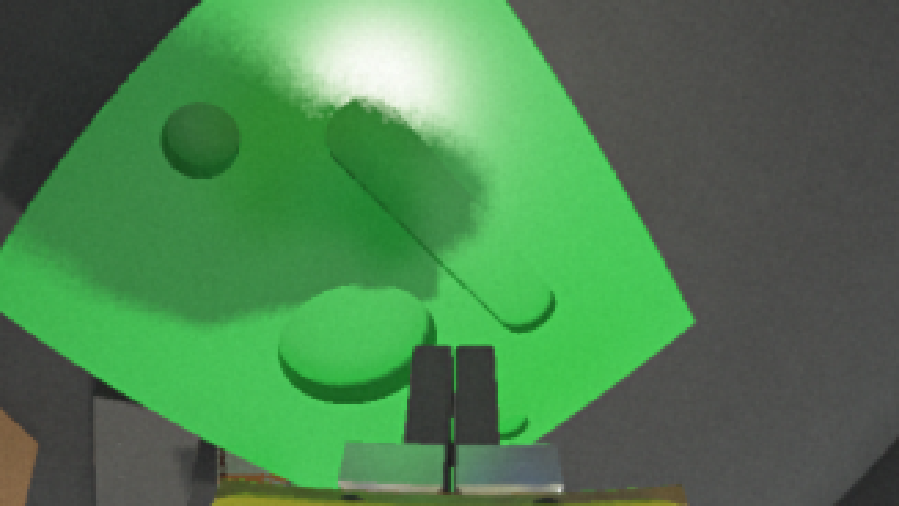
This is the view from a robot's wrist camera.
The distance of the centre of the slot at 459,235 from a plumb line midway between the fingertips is 2 centimeters.
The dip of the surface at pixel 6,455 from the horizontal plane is 90 degrees.
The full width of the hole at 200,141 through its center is 2 centimeters.
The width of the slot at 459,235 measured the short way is 2 centimeters.
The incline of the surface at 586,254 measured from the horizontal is 0 degrees.
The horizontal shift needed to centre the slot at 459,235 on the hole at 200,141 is 7 centimeters.
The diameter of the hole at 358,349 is 5 centimeters.
